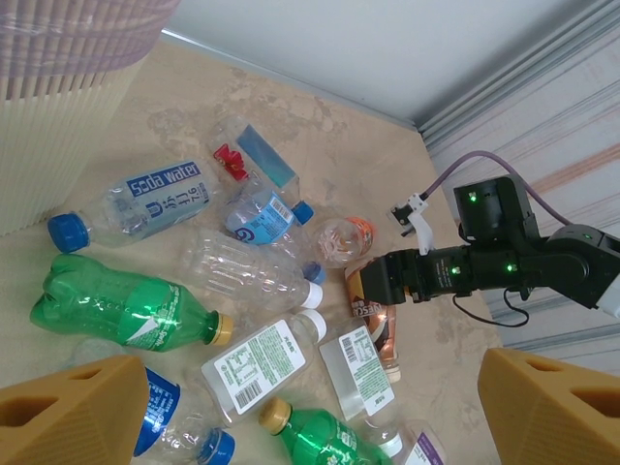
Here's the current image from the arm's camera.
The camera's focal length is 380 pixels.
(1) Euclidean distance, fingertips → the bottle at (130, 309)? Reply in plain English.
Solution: The Euclidean distance from the gripper fingertips to the bottle at (130, 309) is 24.9 cm.
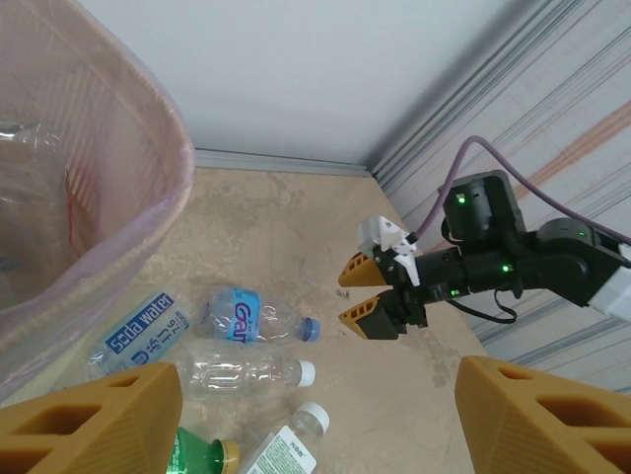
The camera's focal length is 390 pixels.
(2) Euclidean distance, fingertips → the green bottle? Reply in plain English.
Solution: The Euclidean distance from the gripper fingertips to the green bottle is 30.4 cm.
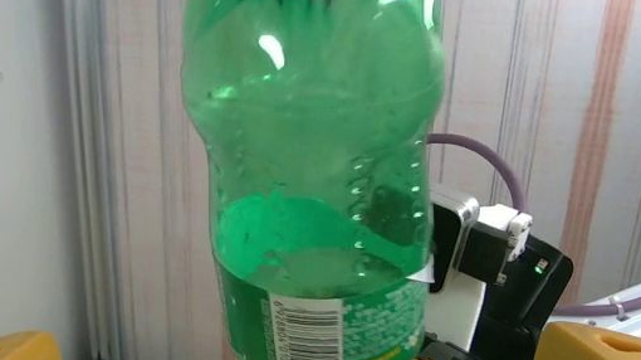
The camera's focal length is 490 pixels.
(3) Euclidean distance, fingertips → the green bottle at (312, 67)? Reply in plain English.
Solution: The Euclidean distance from the gripper fingertips to the green bottle is 5.3 cm.
